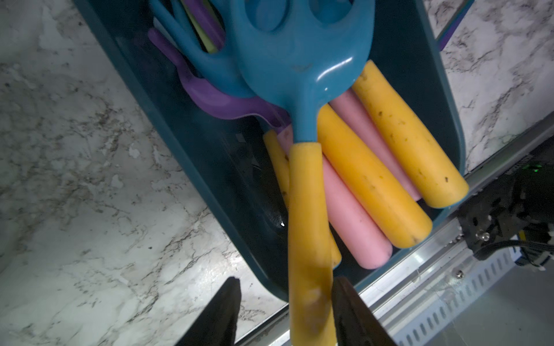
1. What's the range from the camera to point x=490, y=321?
25.4 centimeters
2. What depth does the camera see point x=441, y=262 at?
22.5 centimeters
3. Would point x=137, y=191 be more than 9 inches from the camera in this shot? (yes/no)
No
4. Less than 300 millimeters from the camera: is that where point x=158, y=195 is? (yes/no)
Yes
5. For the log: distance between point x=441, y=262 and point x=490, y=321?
12.6 centimeters
